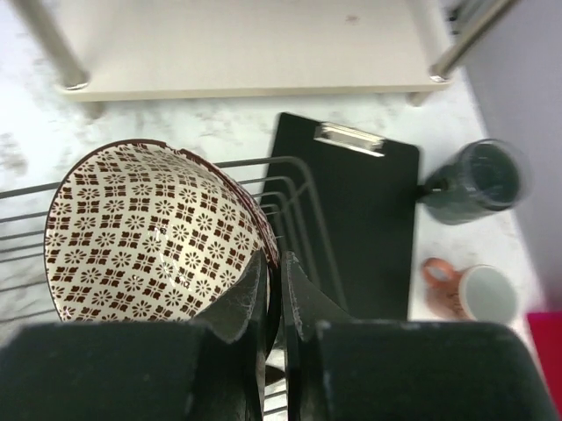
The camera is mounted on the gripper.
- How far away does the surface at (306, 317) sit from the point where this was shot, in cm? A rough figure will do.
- 8 centimetres
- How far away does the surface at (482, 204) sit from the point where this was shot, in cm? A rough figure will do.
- 39 centimetres
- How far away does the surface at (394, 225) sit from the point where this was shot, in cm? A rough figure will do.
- 46 centimetres
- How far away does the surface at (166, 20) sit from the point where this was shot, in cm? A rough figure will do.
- 42 centimetres
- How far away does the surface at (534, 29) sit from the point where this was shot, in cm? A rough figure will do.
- 50 centimetres
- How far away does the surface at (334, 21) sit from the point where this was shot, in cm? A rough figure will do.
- 47 centimetres
